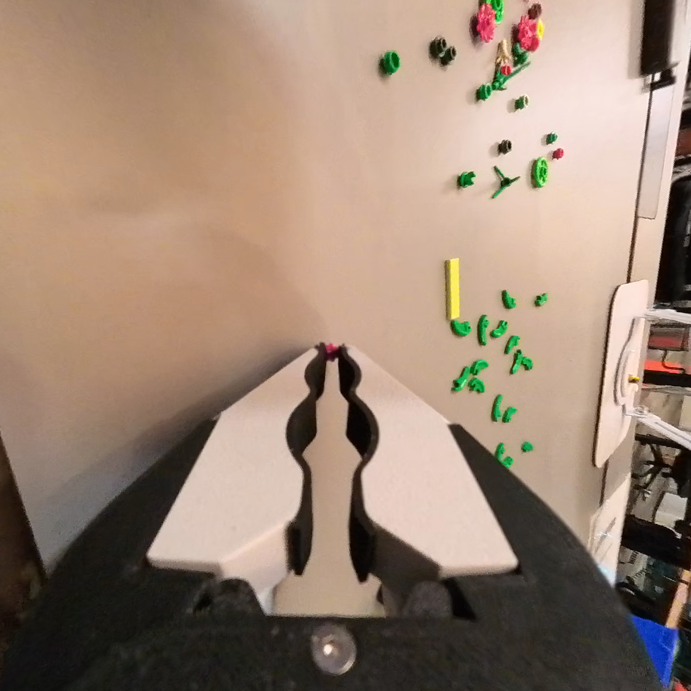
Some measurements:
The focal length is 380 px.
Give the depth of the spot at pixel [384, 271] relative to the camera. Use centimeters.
18.0 cm.
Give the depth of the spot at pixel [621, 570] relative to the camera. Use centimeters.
346.7 cm.
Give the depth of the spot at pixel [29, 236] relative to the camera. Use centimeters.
9.2 cm.
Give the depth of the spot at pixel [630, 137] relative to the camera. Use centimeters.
41.4 cm.
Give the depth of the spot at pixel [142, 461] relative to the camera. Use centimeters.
11.1 cm.
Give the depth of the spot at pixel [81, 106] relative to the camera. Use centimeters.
9.9 cm.
